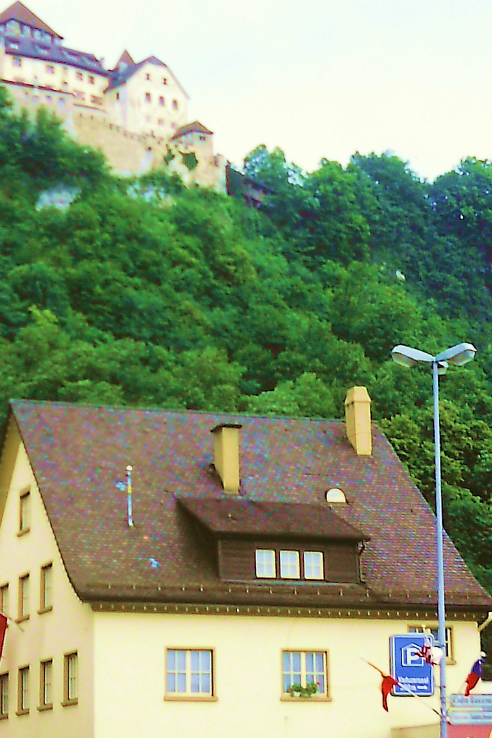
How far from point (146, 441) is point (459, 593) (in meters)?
9.98

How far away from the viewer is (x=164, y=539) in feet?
145

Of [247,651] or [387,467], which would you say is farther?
[387,467]

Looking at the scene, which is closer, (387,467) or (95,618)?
(95,618)

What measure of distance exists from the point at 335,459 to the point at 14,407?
33.0 ft

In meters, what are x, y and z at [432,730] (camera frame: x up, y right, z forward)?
(-9.21, 4.74, 42.05)

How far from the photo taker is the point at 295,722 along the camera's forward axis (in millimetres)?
43059

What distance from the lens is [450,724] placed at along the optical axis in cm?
3896

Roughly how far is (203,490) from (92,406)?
440 cm

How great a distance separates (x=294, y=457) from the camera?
162 feet

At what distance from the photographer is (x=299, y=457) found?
163ft

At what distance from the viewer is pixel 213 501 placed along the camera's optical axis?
149 ft

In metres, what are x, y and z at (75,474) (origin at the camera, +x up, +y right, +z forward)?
(-2.96, -4.78, 45.73)

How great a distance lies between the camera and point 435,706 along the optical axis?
147 feet

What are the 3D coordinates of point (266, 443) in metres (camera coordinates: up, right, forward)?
(-2.26, 0.62, 49.58)

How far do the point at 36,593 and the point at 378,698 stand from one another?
9.84 metres

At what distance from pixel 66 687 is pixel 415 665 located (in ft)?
45.3

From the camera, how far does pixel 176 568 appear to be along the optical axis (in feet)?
142

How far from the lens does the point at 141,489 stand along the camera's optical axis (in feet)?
150

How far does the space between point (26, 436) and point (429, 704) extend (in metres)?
13.5
